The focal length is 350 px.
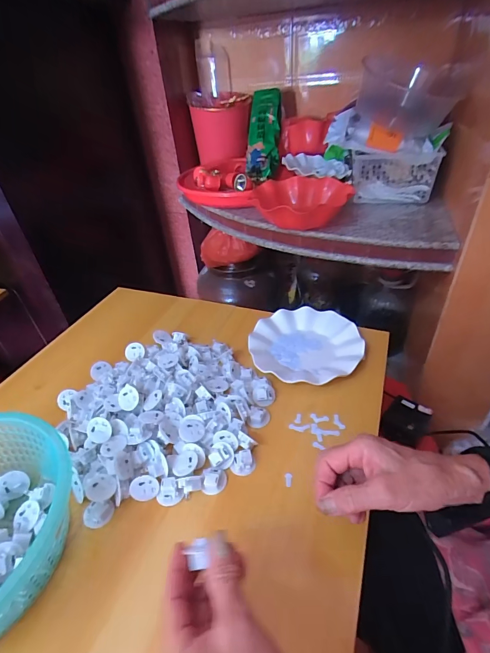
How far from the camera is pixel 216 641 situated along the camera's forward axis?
0.747ft

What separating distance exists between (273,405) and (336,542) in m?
0.19

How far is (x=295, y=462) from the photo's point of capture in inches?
17.22

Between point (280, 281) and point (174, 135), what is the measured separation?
645mm

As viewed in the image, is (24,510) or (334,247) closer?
(24,510)

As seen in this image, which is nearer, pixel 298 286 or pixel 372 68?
pixel 372 68

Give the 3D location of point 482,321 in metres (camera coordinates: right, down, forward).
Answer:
(0.487, -0.011, 0.719)

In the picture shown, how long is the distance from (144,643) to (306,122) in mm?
1169

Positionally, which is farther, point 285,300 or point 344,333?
point 285,300

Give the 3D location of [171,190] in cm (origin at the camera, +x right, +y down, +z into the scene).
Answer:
(-24.7, -45.8, 117.9)

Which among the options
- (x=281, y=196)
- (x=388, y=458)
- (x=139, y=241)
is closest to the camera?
(x=388, y=458)

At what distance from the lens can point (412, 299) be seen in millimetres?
1039

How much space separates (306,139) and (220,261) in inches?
17.52

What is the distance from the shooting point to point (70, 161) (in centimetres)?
114.9

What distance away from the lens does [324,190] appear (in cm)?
86.5

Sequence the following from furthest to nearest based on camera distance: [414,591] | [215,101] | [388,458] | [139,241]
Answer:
[139,241]
[215,101]
[414,591]
[388,458]

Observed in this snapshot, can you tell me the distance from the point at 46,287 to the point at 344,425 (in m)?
0.73

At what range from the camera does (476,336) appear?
0.74 m

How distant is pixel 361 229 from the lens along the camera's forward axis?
2.519 ft

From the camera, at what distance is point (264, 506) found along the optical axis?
0.40 meters

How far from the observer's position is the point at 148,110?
41.06 inches

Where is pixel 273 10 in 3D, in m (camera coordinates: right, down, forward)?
(0.083, -0.936, 1.038)

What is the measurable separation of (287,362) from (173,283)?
95.5 cm
